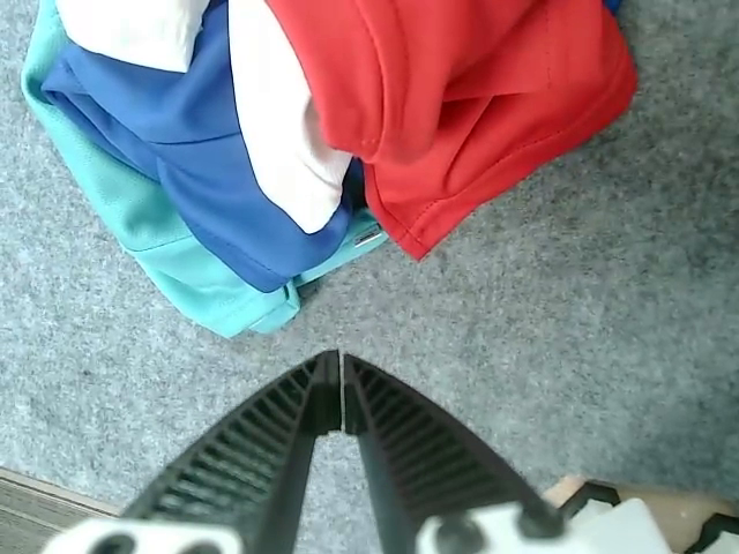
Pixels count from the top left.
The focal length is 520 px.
Of the two, the point at column 624, row 483 and the point at column 379, row 124, which one is farther back?
1. the point at column 624, row 483 2. the point at column 379, row 124
Answer:
1. the point at column 624, row 483
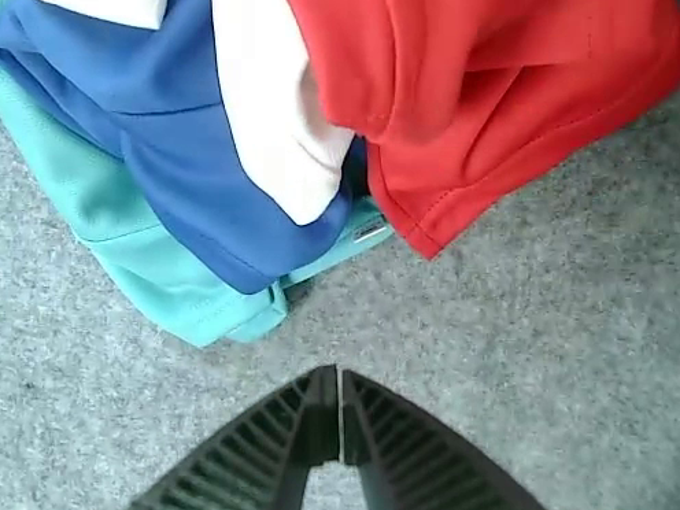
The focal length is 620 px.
Of the two, the point at column 435, row 305 and the point at column 210, row 173, which one is farther back?
1. the point at column 435, row 305 2. the point at column 210, row 173
Answer:
1. the point at column 435, row 305
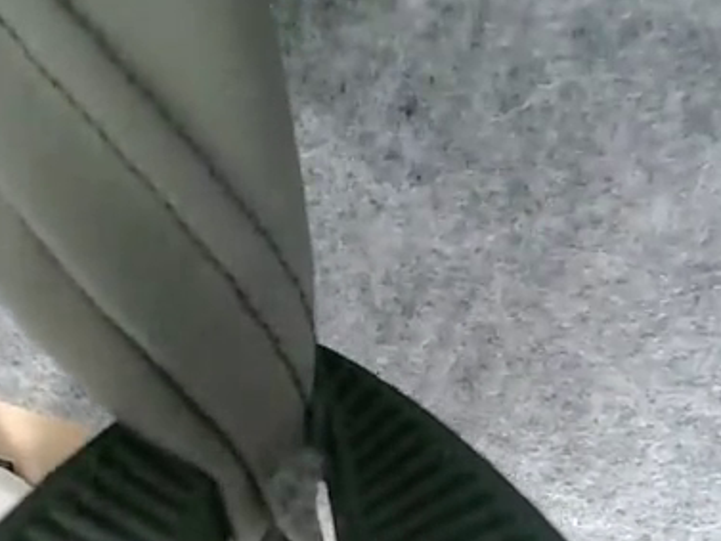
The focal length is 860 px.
Of the two, the point at column 427, row 0 and the point at column 153, row 410, which one is farther back?
1. the point at column 427, row 0 2. the point at column 153, row 410
Answer:
1. the point at column 427, row 0
